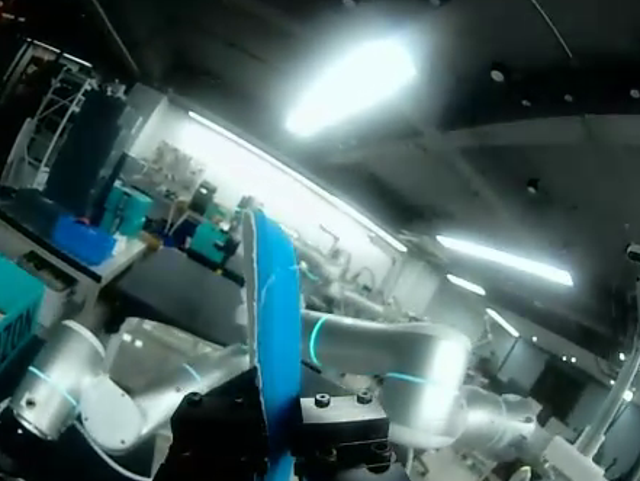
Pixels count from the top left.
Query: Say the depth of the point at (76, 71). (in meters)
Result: 2.54 m
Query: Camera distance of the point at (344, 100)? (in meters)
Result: 2.85 m
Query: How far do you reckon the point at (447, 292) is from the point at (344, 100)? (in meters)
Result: 5.04 m
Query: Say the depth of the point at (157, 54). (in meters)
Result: 4.06 m
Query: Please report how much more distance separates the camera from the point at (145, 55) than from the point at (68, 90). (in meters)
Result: 1.45 m
